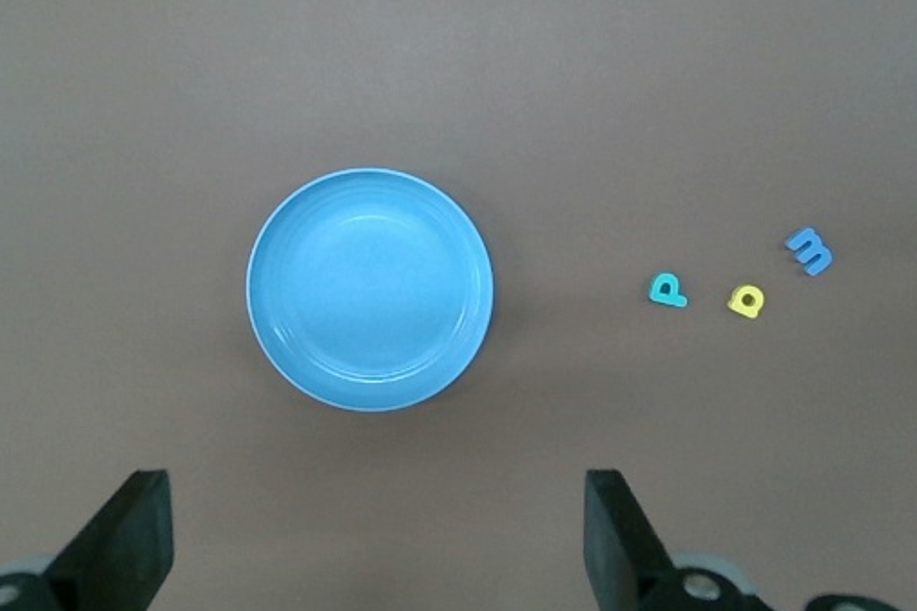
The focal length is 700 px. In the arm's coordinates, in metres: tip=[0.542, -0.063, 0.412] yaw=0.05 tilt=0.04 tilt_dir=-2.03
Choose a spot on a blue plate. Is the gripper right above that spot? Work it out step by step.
Blue plate: pixel (368, 289)
Where the gripper would land: (422, 232)
Gap right in the image: about -0.045 m
Gap up in the image: about -0.046 m
Image right, in the arm's axes = (cos(yaw), sin(yaw)) = (cos(0.05), sin(0.05)) = (0.999, 0.050)
Image up, in the arm's axes = (-sin(yaw), cos(yaw)) = (-0.050, 0.999)
Move = gap right * image right + gap up * image up = -0.045 * (0.999, 0.050) + (-0.046) * (-0.050, 0.999) = (-0.043, -0.048) m
Target = tip + move = (0.542, -0.063) + (-0.043, -0.048) = (0.499, -0.111) m
Distance to move = sqrt((-0.043)^2 + (-0.048)^2) = 0.064 m
Lined up (within 0.02 m)? 0.064 >= 0.02, so no
